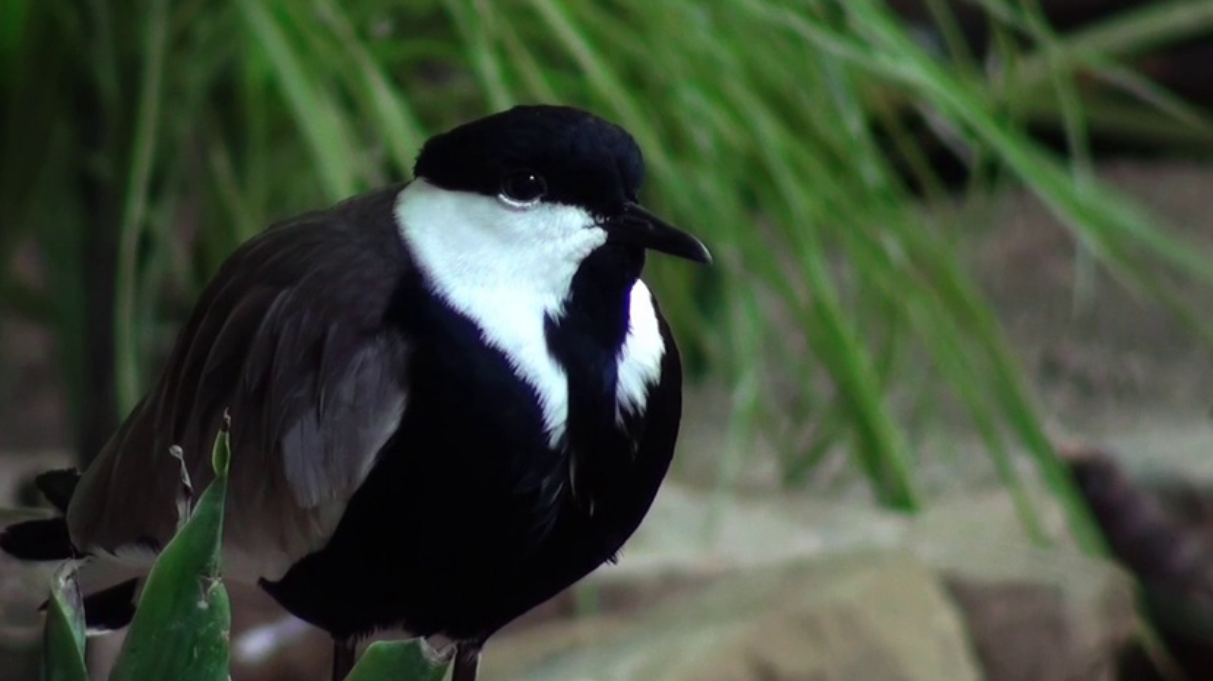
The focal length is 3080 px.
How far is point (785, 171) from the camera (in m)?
1.24
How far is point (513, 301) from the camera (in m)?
0.84
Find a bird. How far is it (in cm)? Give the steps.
Pixel: (412, 404)
Endpoints: (92, 621), (671, 224)
Apparent size = √((671 - 92)² + (621 - 224)²) = 702 px
True size ≈ 19.5 cm
Depth = focal length · true size / apparent size = 3080 · 19.5 / 702 = 85.6 cm
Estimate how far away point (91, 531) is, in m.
0.92
